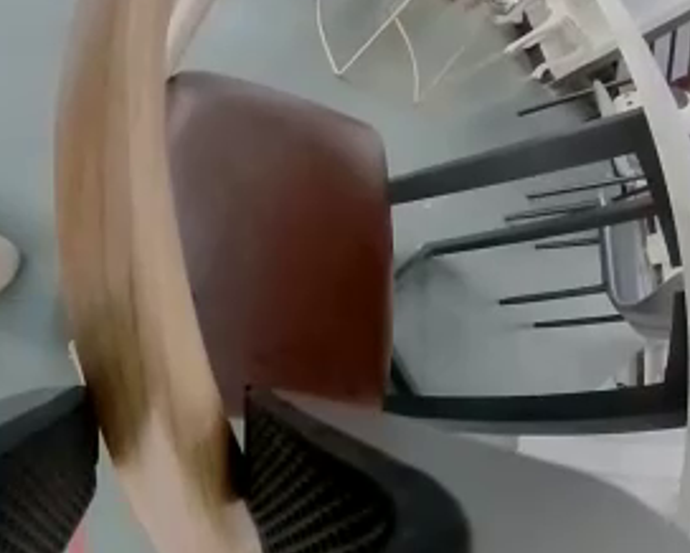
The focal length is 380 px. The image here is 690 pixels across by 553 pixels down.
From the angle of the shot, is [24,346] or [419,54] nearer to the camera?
[24,346]

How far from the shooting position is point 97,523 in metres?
0.615

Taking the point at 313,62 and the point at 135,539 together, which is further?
the point at 313,62

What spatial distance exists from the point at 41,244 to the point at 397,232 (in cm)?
95.8

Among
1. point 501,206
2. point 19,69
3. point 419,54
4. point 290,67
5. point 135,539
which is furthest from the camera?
point 501,206

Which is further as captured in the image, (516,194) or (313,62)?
(516,194)

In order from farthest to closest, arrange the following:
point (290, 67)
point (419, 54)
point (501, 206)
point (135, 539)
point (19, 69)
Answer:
point (501, 206)
point (419, 54)
point (290, 67)
point (135, 539)
point (19, 69)

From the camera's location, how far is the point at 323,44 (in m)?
1.097

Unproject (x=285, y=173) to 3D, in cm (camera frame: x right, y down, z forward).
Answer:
(-6.1, -11.1, 41.3)

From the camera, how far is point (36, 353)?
57.0 cm

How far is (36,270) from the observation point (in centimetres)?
57.1

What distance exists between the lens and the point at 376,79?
123.2 cm

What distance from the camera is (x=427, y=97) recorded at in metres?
1.412

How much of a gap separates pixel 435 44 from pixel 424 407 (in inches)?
58.66

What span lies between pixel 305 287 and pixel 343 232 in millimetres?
85

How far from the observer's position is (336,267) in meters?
0.447

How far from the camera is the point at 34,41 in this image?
0.530m

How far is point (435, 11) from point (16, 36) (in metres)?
1.735

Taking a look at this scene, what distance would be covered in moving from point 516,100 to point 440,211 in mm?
1104

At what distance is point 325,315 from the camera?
1.416ft

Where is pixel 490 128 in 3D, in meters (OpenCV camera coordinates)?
(0.675, -0.614, 1.713)

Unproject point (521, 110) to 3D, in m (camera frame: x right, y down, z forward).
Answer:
(0.976, -0.806, 2.007)

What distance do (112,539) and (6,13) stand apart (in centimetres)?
118.5
